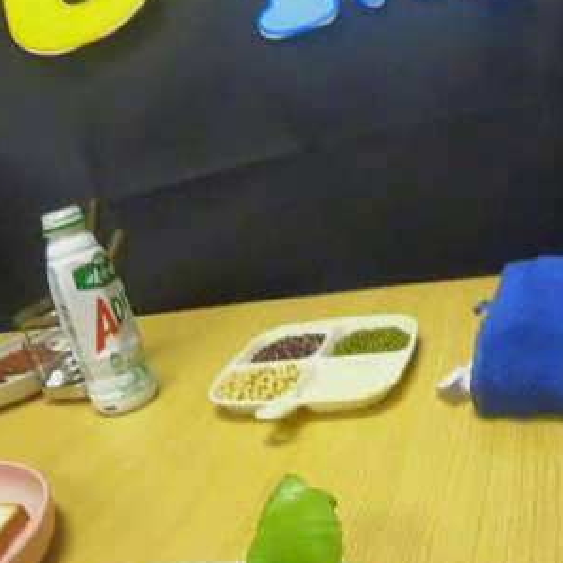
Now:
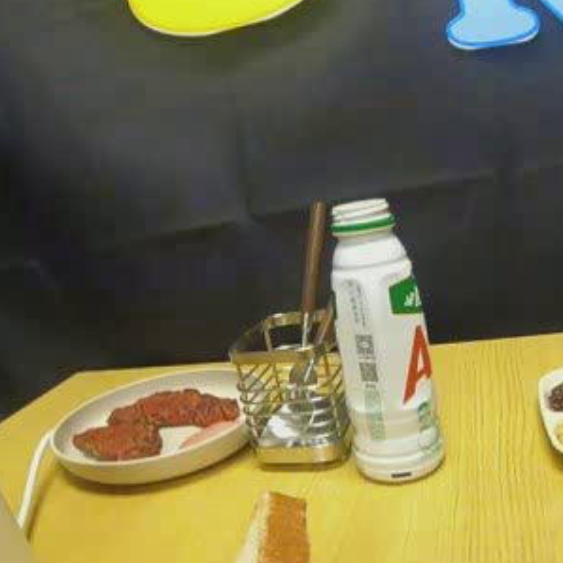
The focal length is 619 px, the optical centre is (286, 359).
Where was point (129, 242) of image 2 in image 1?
[24, 228]
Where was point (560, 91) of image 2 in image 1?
[364, 65]
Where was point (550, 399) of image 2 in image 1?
[255, 352]
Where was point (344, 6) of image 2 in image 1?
[176, 10]
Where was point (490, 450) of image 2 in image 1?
[191, 392]
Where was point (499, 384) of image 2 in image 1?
[250, 339]
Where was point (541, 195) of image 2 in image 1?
[343, 166]
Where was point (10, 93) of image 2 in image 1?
out of view
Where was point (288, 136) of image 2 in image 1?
[129, 133]
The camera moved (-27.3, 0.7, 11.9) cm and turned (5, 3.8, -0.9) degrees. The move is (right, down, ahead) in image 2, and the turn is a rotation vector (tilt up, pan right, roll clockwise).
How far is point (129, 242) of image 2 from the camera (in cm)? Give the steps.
Same point in image 1: (24, 228)
Lens distortion: too large to triangulate
Depth by eye ≈ 79.0 cm
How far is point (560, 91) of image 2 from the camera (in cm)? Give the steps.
Same point in image 1: (364, 65)
Lens distortion: too large to triangulate
Depth by eye ≈ 61.2 cm
